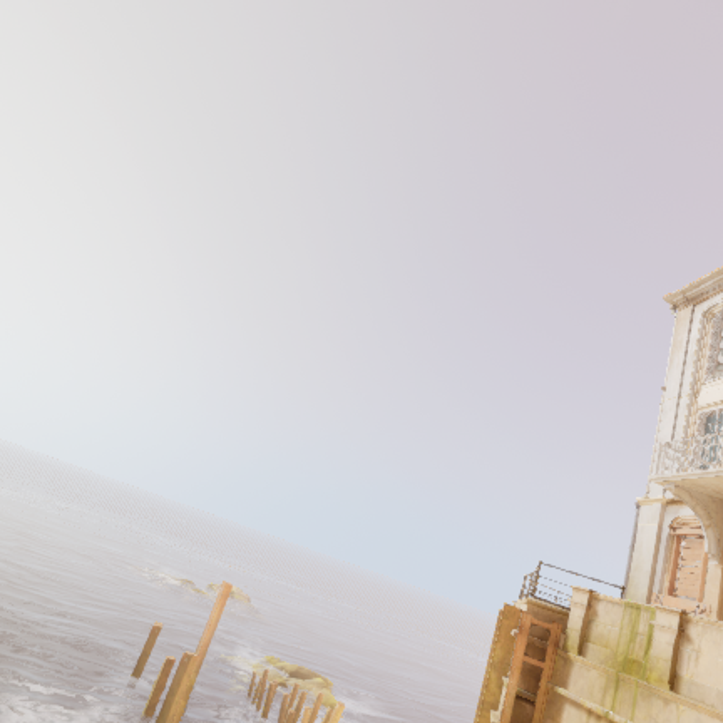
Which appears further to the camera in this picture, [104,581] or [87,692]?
[104,581]

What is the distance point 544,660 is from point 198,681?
20.6m

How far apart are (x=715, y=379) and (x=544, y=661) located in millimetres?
11995

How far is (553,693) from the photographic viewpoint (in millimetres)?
12820

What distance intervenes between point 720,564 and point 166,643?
1147 inches

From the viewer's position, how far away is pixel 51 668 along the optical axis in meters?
20.9

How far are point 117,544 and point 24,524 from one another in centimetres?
1468

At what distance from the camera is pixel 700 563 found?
55.5 feet

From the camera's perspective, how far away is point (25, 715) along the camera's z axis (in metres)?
16.4

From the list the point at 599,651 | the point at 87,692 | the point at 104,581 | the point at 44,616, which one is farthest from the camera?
the point at 104,581

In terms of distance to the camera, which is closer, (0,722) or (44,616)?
(0,722)

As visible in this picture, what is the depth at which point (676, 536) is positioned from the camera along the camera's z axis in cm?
1796

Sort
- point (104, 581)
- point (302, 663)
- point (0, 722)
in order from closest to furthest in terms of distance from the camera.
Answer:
point (0, 722) → point (302, 663) → point (104, 581)

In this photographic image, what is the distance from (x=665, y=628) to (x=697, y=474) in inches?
226

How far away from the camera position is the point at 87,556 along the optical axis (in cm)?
5089

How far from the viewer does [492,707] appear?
14.5 meters

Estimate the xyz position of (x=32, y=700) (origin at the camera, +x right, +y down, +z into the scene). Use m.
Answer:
(-11.87, 12.22, 17.60)

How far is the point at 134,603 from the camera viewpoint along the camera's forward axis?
38284mm

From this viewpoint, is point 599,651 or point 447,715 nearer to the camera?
point 599,651

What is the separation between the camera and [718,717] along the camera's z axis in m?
9.64

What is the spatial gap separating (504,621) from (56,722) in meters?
15.3

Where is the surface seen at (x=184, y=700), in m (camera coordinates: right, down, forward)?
(-6.20, 11.83, 17.49)

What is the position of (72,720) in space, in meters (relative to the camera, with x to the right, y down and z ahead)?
(-10.20, 12.66, 17.30)
